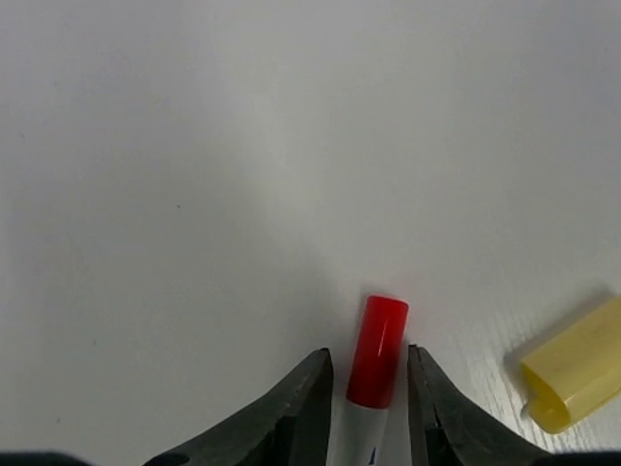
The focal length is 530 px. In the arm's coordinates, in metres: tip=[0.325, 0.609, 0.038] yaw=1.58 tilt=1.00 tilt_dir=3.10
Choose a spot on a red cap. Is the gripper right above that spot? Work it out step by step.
Red cap: at (376, 350)
Going straight down, the gripper lands at: (368, 358)
Error right in the image ≈ 0.002 m
Error up in the image ≈ 0.002 m
Image right, in the arm's axes = (cos(yaw), sin(yaw)) = (cos(1.58), sin(1.58)) = (-0.009, 1.000)
Image up, in the arm's axes = (-sin(yaw), cos(yaw)) = (-1.000, -0.009)
Move = error right × image right + error up × image up = 0.002 × (-0.009, 1.000) + 0.002 × (-1.000, -0.009) = (-0.002, 0.002) m
New position = tip + move = (0.325, 0.609) + (-0.002, 0.002) = (0.323, 0.611) m
Distance to move = √((-0.002)² + 0.002²) = 0.003 m
Lined up (within 0.02 m)? 0.003 < 0.02, so yes
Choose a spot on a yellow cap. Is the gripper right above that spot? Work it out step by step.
Yellow cap: at (600, 360)
Going straight down, the gripper lands at: (368, 358)
Error right in the image ≈ 0.061 m
Error up in the image ≈ -0.002 m
Image right, in the arm's axes = (cos(yaw), sin(yaw)) = (cos(1.58), sin(1.58)) = (-0.009, 1.000)
Image up, in the arm's axes = (-sin(yaw), cos(yaw)) = (-1.000, -0.009)
Move = error right × image right + error up × image up = 0.061 × (-0.009, 1.000) + (-0.002) × (-1.000, -0.009) = (0.001, 0.061) m
New position = tip + move = (0.325, 0.609) + (0.001, 0.061) = (0.326, 0.670) m
Distance to move = √(0.001² + 0.061²) = 0.061 m
Lined up (within 0.02 m)? 0.061 ≥ 0.02, so no
